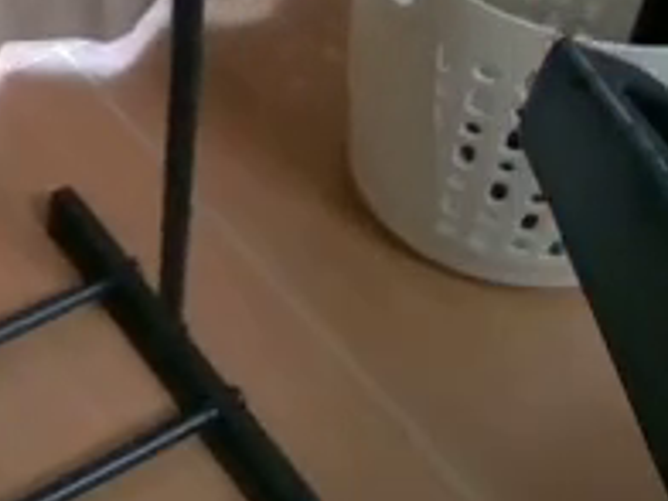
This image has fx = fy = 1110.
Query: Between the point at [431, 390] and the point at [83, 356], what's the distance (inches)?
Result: 11.9 in
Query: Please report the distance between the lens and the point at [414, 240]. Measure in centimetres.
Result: 110.6 cm
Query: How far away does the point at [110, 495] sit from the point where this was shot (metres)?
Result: 0.915 m
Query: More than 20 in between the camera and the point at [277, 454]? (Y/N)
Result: Y
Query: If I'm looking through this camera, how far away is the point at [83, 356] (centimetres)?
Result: 99.3 cm
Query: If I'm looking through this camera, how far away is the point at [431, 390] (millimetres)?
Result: 1035 mm
